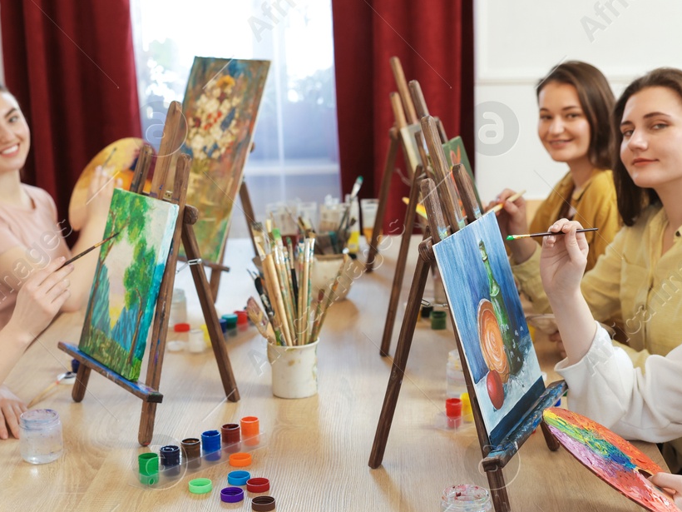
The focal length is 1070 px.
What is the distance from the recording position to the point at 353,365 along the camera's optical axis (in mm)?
2226

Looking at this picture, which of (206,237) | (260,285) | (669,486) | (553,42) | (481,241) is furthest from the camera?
(553,42)

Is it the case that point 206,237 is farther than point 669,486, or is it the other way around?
point 206,237

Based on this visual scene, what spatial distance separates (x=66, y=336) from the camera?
2502mm

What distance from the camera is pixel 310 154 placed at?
410 centimetres

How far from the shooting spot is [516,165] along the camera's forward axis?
3960 millimetres

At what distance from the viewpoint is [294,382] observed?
2.02 meters

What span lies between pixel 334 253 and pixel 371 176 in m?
1.23

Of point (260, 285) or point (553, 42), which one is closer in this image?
point (260, 285)

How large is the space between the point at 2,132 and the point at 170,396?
112cm

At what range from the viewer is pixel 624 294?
7.71 ft

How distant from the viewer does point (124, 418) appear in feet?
6.32

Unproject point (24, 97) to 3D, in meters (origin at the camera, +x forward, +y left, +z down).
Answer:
(4.01, 1.18, -0.59)

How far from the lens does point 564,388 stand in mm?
1743

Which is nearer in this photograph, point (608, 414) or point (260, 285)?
point (608, 414)

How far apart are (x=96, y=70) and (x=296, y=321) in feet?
7.36

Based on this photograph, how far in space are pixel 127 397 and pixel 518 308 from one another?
2.53 feet

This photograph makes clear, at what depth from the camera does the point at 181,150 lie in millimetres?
2060

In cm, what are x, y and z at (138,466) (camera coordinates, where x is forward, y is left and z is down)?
(166, 32, 33)

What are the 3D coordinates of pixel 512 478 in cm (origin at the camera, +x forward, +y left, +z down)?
(164, -26, 34)

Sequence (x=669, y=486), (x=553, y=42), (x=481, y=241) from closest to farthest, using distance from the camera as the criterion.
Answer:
1. (x=669, y=486)
2. (x=481, y=241)
3. (x=553, y=42)

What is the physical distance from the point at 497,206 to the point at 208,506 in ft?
3.17

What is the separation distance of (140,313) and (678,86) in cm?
114
